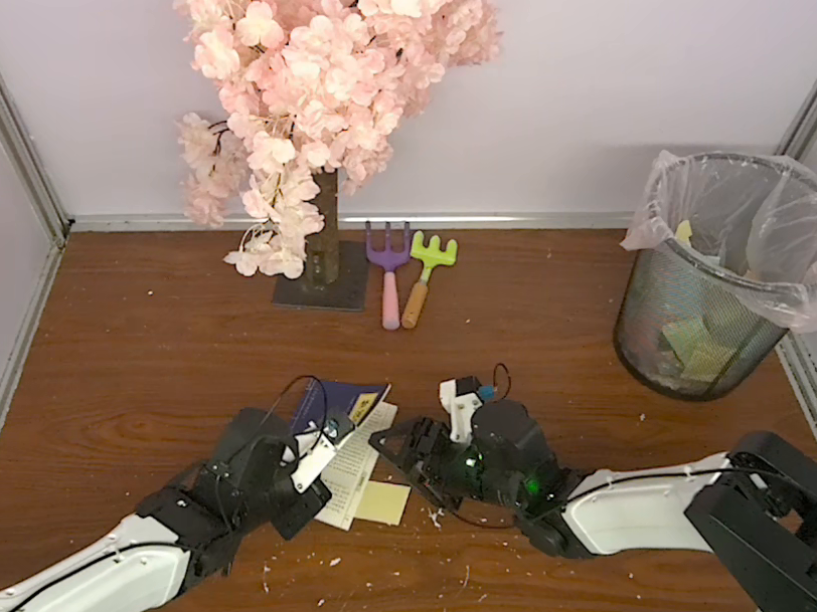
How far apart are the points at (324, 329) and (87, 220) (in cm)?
50.5
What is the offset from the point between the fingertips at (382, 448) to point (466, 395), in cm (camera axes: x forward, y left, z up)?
-2.9, -9.8, 7.0
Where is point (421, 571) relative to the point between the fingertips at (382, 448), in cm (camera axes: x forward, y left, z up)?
-2.2, -4.5, -14.2
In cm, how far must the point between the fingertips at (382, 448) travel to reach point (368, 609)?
18.2
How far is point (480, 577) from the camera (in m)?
0.861
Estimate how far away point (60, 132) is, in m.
1.156
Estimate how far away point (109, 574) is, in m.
0.540
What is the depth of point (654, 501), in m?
0.576
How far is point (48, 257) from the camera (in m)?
1.270
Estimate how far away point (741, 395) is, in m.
1.018
